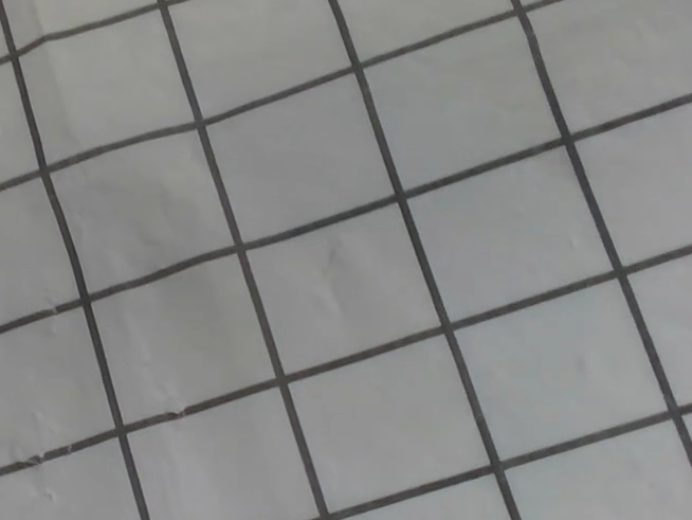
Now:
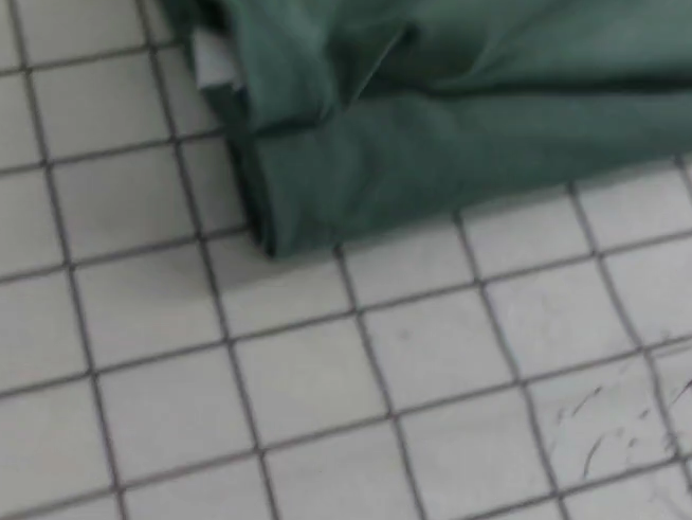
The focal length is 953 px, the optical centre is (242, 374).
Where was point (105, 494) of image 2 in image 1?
[341, 80]
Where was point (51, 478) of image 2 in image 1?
[280, 69]
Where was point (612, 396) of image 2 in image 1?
out of view
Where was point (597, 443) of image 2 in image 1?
out of view
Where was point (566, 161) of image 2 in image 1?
out of view
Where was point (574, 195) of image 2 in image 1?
out of view
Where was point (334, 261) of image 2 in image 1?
out of view
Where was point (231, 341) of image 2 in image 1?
out of view
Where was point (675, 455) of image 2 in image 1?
out of view
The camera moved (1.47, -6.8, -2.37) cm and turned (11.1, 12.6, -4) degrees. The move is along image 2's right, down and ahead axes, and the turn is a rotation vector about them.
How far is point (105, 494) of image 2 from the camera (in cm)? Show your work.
In image 1: (341, 80)
Lens distortion: small
With the camera's turn undone = (341, 80) rotated by (-11.1, -12.6, 4) degrees = (144, 274)
Shift in y = 274 − 494 = -220 px
Pixels from centre = 274 − 374 = -100 px
Depth = (focal length × move down − pixels from centre × move ahead) / shift = (953 × (-6.8) − (-100) × (-2.37)) / (-220) = (-6480.4 − 237) / (-220) = -6717.4 / (-220) = 30.5 cm
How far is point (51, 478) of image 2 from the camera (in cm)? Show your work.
In image 1: (280, 69)
Lens distortion: small
With the camera's turn undone = (280, 69) rotated by (-11.1, -12.6, 4) degrees = (85, 257)
Shift in y = 257 − 478 = -221 px
Pixels from centre = 257 − 374 = -117 px
Depth = (focal length × move down − pixels from centre × move ahead) / shift = (953 × (-6.8) − (-117) × (-2.37)) / (-221) = (-6480.4 − 277.29) / (-221) = -6757.69 / (-221) = 30.6 cm
